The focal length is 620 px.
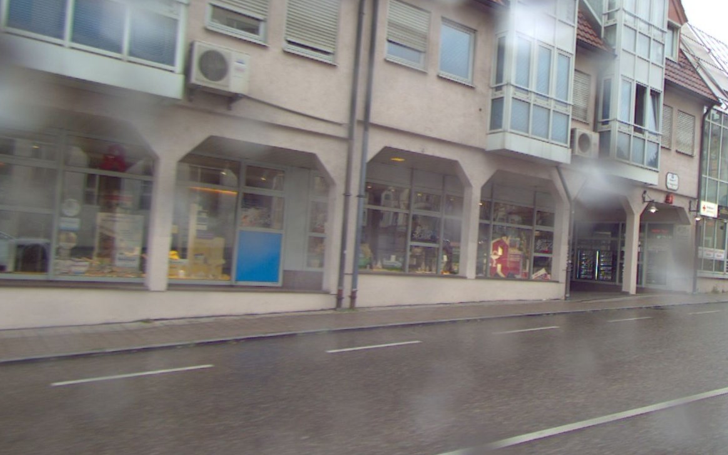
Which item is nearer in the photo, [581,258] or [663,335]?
[663,335]

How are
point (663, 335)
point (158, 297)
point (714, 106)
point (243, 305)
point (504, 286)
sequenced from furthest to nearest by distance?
point (714, 106)
point (504, 286)
point (243, 305)
point (158, 297)
point (663, 335)

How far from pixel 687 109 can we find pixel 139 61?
16693mm

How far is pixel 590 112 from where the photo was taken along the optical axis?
16127 millimetres

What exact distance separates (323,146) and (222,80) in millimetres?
2339

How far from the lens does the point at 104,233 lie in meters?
12.5

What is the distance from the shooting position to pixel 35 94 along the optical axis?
948 centimetres

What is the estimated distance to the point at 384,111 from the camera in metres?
12.5

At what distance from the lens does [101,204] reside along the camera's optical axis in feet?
43.4

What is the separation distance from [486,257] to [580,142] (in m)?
4.07

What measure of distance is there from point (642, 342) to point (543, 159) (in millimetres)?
7618

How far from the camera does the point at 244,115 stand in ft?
36.4

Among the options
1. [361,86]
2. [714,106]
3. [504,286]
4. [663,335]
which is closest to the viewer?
[663,335]

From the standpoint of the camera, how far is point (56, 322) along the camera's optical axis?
964 cm

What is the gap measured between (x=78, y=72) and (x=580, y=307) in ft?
32.8

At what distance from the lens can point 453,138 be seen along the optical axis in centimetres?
1359

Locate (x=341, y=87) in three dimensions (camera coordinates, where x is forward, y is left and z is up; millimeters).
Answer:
(11952, 407, 2586)

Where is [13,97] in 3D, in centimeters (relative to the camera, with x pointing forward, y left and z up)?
(937, 489, 176)

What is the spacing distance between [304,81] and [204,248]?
4.15 meters

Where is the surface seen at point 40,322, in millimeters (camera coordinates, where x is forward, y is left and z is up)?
(9542, 4626, -1322)

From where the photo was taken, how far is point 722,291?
18093 millimetres

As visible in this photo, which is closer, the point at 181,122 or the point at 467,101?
the point at 181,122
